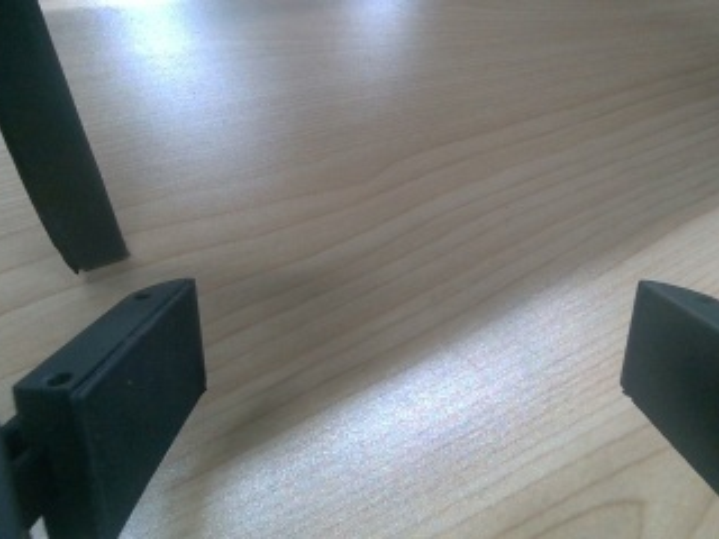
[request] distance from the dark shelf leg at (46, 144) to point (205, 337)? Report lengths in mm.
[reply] 57 mm.
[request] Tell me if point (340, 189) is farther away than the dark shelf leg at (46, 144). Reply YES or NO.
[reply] YES.
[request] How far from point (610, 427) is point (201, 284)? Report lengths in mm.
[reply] 116 mm.
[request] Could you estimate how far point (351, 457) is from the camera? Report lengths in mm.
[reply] 112 mm.
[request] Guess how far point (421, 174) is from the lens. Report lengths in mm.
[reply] 179 mm.
